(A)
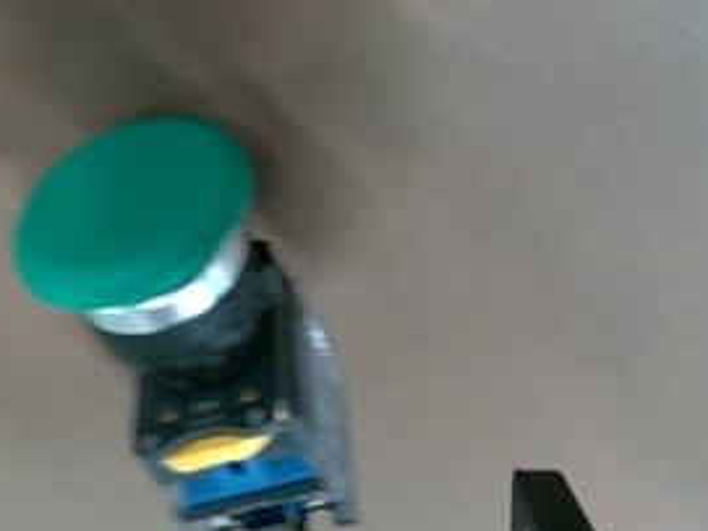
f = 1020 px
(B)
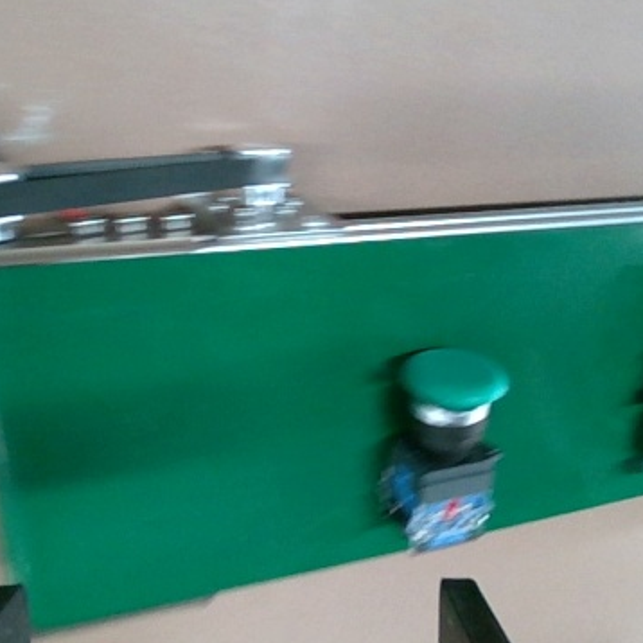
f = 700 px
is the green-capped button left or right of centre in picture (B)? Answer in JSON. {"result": "right"}
